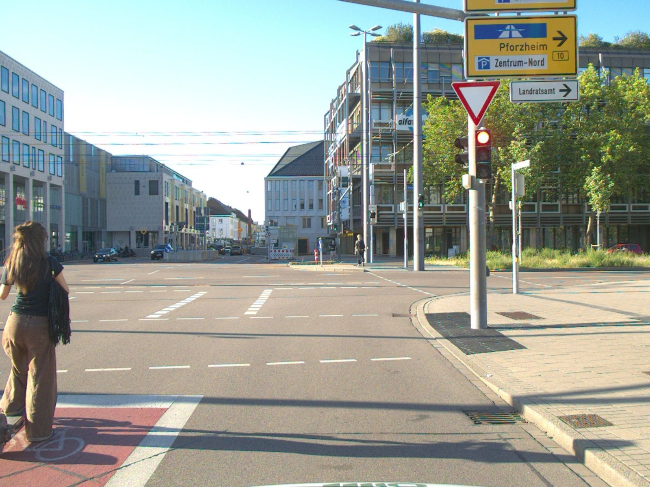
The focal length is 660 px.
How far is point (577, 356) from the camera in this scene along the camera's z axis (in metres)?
8.26

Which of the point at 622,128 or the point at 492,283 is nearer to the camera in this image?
the point at 492,283

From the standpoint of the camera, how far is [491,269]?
29.0m

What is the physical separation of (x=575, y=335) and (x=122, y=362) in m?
6.52

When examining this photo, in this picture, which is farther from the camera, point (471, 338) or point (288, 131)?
point (288, 131)

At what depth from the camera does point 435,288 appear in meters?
20.5

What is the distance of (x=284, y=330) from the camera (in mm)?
11099

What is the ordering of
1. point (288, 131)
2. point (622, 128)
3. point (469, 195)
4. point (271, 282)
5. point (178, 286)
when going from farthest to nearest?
point (469, 195) > point (622, 128) > point (288, 131) > point (271, 282) > point (178, 286)

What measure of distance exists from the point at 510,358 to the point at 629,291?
435 inches

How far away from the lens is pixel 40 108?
7923 centimetres

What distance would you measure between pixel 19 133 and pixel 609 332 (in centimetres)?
7504

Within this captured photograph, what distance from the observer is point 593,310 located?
43.8 feet

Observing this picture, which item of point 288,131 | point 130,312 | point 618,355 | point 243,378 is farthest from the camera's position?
point 288,131

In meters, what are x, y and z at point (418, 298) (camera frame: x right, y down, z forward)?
(2.43, 1.37, 16.99)

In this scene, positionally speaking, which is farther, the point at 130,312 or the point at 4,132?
the point at 4,132

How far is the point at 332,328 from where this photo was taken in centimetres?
1127

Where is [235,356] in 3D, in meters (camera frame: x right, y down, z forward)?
(-1.18, 1.41, 8.63)

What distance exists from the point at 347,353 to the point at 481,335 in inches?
113

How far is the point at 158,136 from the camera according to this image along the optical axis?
111ft

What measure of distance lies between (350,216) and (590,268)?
38744mm

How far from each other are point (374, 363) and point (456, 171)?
55.1 metres

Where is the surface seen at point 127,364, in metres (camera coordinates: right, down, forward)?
(-2.43, 1.42, 8.13)

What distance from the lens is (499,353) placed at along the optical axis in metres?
8.67
